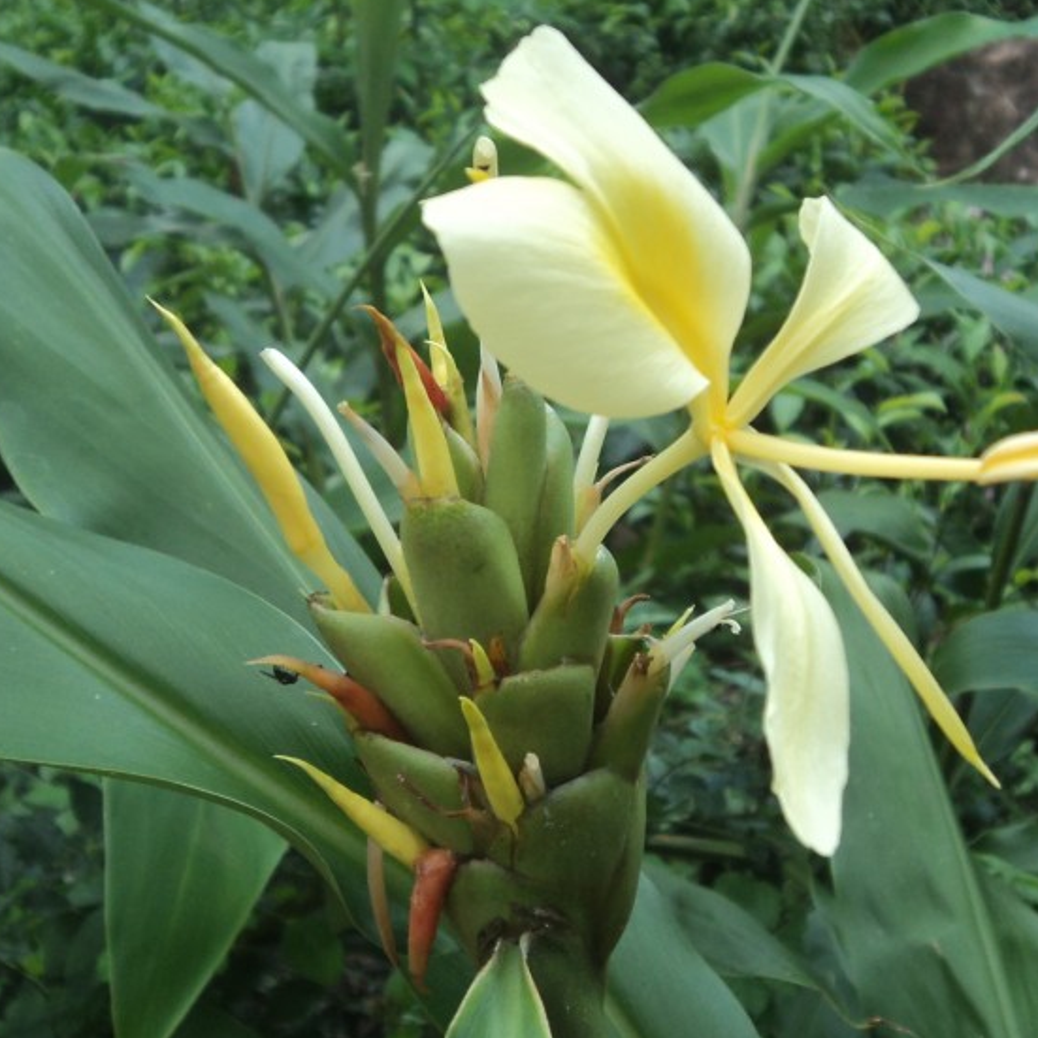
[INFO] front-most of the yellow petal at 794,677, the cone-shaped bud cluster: The yellow petal
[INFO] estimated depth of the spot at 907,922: 57 cm
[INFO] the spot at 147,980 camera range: 46 cm
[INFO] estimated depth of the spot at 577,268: 30 cm
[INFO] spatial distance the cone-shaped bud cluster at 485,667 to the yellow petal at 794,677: 7 cm
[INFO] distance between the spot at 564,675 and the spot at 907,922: 27 cm
